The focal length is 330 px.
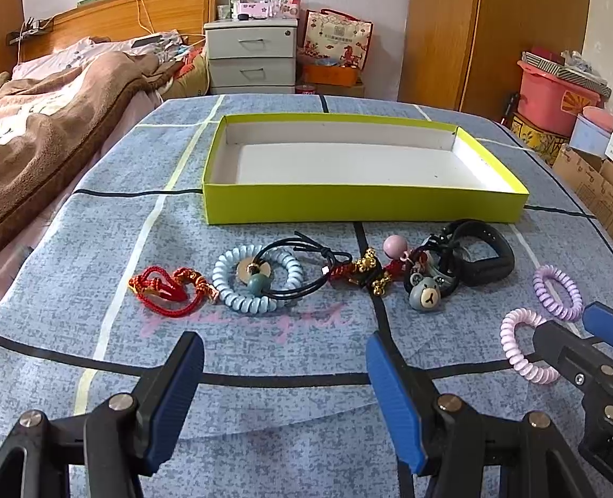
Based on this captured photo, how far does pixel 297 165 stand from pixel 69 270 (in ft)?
0.711

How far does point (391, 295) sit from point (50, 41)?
7.871 ft

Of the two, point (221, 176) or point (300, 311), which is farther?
point (221, 176)

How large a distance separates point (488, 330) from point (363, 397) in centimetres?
9.6

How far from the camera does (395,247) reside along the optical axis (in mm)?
193

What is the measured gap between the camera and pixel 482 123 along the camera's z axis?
1.543 feet

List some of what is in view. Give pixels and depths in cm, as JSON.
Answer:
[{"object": "blue cloth", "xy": [288, 472], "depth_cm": 11.5}]

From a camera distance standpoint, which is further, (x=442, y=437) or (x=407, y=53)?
(x=407, y=53)

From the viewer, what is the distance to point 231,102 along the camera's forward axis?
17.62 inches

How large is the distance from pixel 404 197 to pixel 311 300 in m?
0.105

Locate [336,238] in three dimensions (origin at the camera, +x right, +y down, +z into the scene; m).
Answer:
(0.021, -0.008, 0.232)

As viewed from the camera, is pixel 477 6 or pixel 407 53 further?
pixel 407 53

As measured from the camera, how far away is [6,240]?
0.335 meters

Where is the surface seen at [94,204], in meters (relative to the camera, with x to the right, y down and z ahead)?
(-0.182, -0.039, 0.239)

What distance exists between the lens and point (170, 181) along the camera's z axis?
10.90 inches

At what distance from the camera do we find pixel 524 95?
0.911m

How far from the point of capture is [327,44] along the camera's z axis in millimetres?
1449

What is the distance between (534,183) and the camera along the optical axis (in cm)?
33.4
